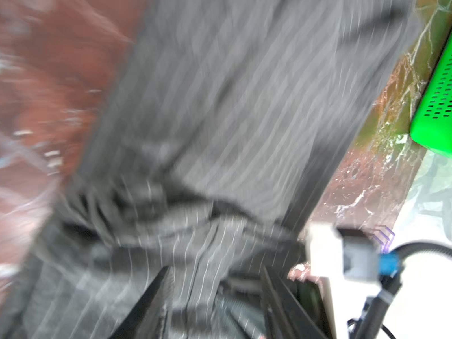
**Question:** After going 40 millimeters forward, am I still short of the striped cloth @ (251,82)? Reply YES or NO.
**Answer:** YES.

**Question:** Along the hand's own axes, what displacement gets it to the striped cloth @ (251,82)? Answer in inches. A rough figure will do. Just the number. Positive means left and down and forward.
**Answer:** (-1, -3, 3)

